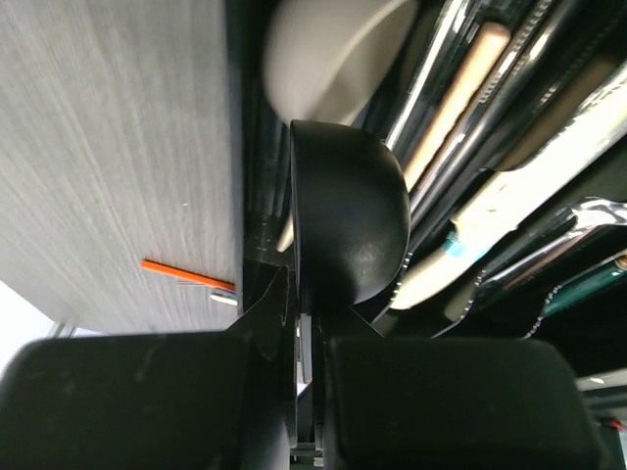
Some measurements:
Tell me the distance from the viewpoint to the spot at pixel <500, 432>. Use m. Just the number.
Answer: 0.030
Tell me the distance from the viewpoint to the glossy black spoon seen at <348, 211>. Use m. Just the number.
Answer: 0.088
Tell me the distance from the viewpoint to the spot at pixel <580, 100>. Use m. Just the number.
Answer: 0.120
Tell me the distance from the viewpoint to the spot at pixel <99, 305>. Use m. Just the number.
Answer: 0.495
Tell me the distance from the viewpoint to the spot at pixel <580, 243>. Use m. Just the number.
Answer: 0.183
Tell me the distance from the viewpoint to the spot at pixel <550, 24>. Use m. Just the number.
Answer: 0.106
